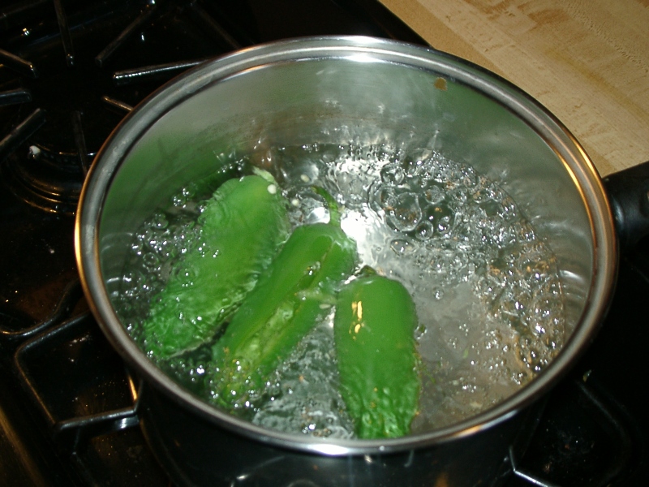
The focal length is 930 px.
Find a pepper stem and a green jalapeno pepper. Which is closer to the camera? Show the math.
Pepper stem: at (329, 205), depth ≈ 35.6 cm
Green jalapeno pepper: at (281, 310), depth ≈ 31.2 cm
Comparison: 31.2 < 35.6
Answer: green jalapeno pepper
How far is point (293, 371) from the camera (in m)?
0.310
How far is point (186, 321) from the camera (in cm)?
31.0
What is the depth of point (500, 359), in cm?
32.0
